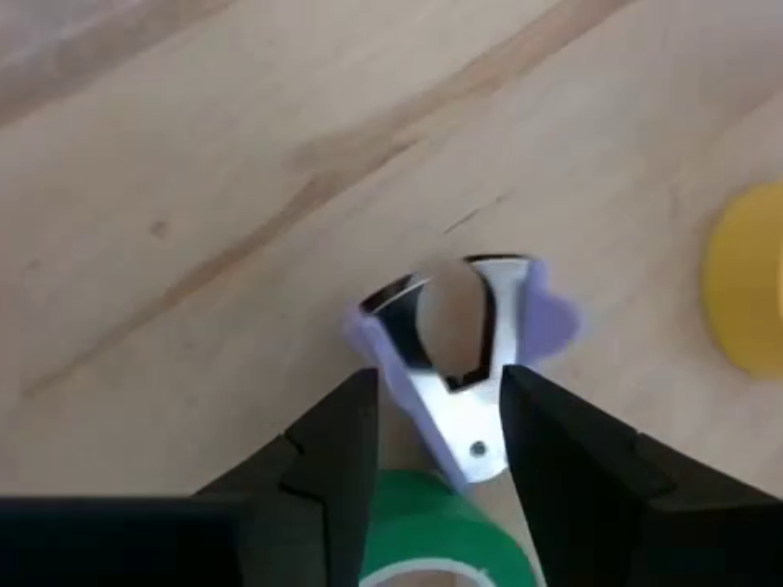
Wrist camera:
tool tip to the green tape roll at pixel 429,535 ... 31 millimetres
